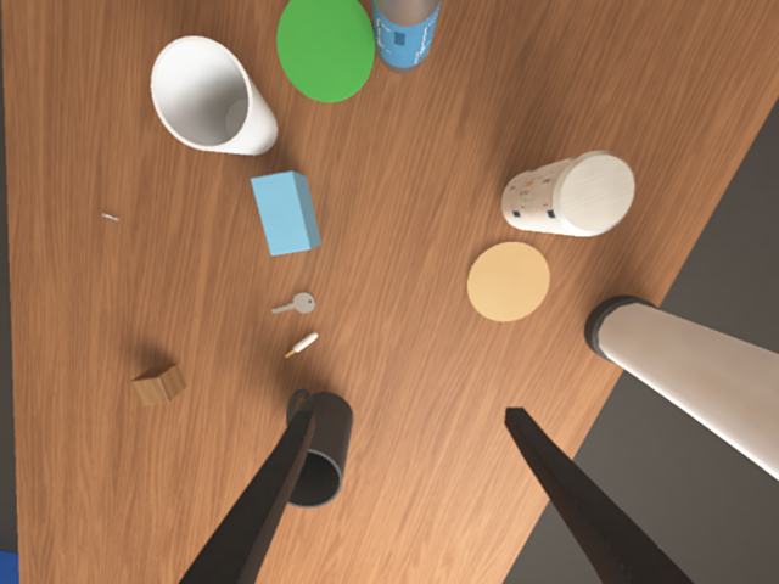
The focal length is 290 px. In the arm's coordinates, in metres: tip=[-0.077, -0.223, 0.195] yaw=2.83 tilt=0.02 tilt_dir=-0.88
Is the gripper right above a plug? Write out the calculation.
Plug: at (303, 343)
Where the gripper would land: (397, 286)
Error right in the picture ≈ -0.125 m
Error up in the picture ≈ -0.075 m
Picture right, in the arm's axes = (cos(yaw), sin(yaw)) = (cos(2.83), sin(2.83)) = (-0.952, 0.307)
Picture up, in the arm's axes = (-sin(yaw), cos(yaw)) = (-0.307, -0.952)
Move = error right · picture right + error up · picture up = -0.125 · (-0.952, 0.307) + (-0.075) · (-0.307, -0.952) = (0.142, 0.033) m
New position = tip + move = (-0.077, -0.223) + (0.142, 0.033) = (0.065, -0.190) m
Length of the move = √(0.142² + 0.033²) = 0.146 m
Lined up (within 0.02 m)? 0.146 ≥ 0.02, so no
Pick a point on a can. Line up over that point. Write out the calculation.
Can: at (571, 195)
Where the gripper would land: (397, 286)
Error right in the picture ≈ 0.137 m
Error up in the picture ≈ 0.104 m
Picture right, in the arm's axes = (cos(yaw), sin(yaw)) = (cos(2.83), sin(2.83)) = (-0.952, 0.307)
Picture up, in the arm's axes = (-sin(yaw), cos(yaw)) = (-0.307, -0.952)
Move = error right · picture right + error up · picture up = 0.137 · (-0.952, 0.307) + 0.104 · (-0.307, -0.952) = (-0.162, -0.057) m
New position = tip + move = (-0.077, -0.223) + (-0.162, -0.057) = (-0.239, -0.280) m
Length of the move = √((-0.162)² + (-0.057)²) = 0.172 m
Lined up to begin with (within 0.02 m)? 0.172 ≥ 0.02, so no
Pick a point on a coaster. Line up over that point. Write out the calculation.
Coaster: at (508, 281)
Where the gripper would land: (397, 286)
Error right in the picture ≈ 0.141 m
Error up in the picture ≈ 0.006 m
Picture right, in the arm's axes = (cos(yaw), sin(yaw)) = (cos(2.83), sin(2.83)) = (-0.952, 0.307)
Picture up, in the arm's axes = (-sin(yaw), cos(yaw)) = (-0.307, -0.952)
Move = error right · picture right + error up · picture up = 0.141 · (-0.952, 0.307) + 0.006 · (-0.307, -0.952) = (-0.136, 0.038) m
New position = tip + move = (-0.077, -0.223) + (-0.136, 0.038) = (-0.213, -0.185) m
Length of the move = √((-0.136)² + 0.038²) = 0.141 m
Lined up to begin with (within 0.02 m)? 0.141 ≥ 0.02, so no
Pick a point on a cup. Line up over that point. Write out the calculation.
Cup: at (211, 99)
Where the gripper would land: (397, 286)
Error right in the picture ≈ -0.189 m
Error up in the picture ≈ 0.205 m
Picture right, in the arm's axes = (cos(yaw), sin(yaw)) = (cos(2.83), sin(2.83)) = (-0.952, 0.307)
Picture up, in the arm's axes = (-sin(yaw), cos(yaw)) = (-0.307, -0.952)
Move = error right · picture right + error up · picture up = -0.189 · (-0.952, 0.307) + 0.205 · (-0.307, -0.952) = (0.117, -0.253) m
New position = tip + move = (-0.077, -0.223) + (0.117, -0.253) = (0.040, -0.476) m
Length of the move = √(0.117² + (-0.253)²) = 0.279 m
Lined up to begin with (within 0.02 m)? 0.279 ≥ 0.02, so no
